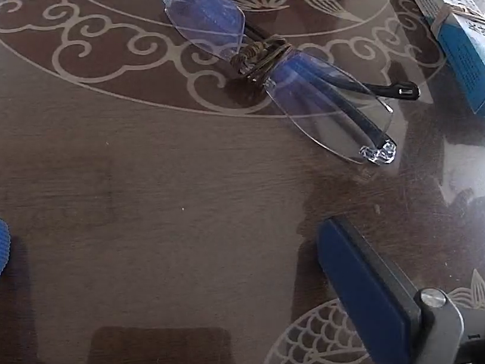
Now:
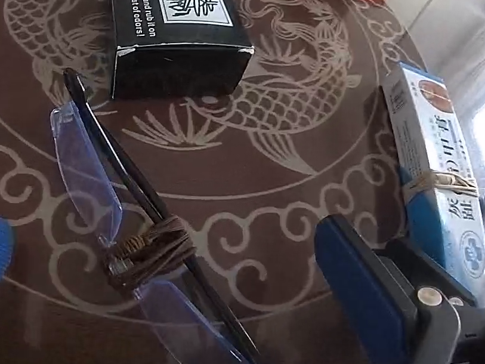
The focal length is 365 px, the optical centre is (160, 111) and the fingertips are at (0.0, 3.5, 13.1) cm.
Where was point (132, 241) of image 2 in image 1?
[252, 48]
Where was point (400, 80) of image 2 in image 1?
out of view
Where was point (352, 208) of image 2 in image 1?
[399, 42]
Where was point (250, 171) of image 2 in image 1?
[316, 21]
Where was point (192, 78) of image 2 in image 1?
out of view
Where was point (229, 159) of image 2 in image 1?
[298, 14]
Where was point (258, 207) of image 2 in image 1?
[330, 39]
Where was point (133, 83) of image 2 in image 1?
out of view
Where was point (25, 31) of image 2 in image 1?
out of view
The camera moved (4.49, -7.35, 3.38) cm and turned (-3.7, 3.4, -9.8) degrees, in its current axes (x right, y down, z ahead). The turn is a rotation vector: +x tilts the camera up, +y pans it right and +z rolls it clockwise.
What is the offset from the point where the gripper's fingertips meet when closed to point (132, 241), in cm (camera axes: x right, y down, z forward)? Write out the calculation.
Match in image 1: (252, 48)
Lens distortion: small
With the camera's turn undone = (252, 48) rotated by (3.7, -3.4, 9.8) degrees = (242, 39)
Parallax in y = 39 − 241 = -202 px
Pixels from centre = 39 − 111 = -72 px
Depth = (focal length × move down − pixels from centre × move ahead) / parallax = (365 × (-7.35) − (-72) × 3.38) / (-202) = (-2682.75 − (-243.36)) / (-202) = -2439.39 / (-202) = 12.1 cm
Right of the camera ≈ -1.0 cm
Down from the camera ≈ 4.5 cm
Offset = (right, down, depth) − fingertips = (-1.0, 4.5, 12.1) − (0.0, 3.5, 13.1) = (-1.0, 1.0, -1.0) cm
Between the fingers? yes
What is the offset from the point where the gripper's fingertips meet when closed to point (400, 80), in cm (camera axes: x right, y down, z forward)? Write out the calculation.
Match in image 1: out of view, so can't triangulate
Depth ≈ 17.5 cm
Right of the camera ≈ 13.7 cm
Down from the camera ≈ -1.8 cm
Offset = (right, down, depth) − fingertips = (13.7, -1.8, 17.5) − (0.0, 3.5, 13.1) = (13.7, -5.3, 4.4) cm
Between the fingers? no
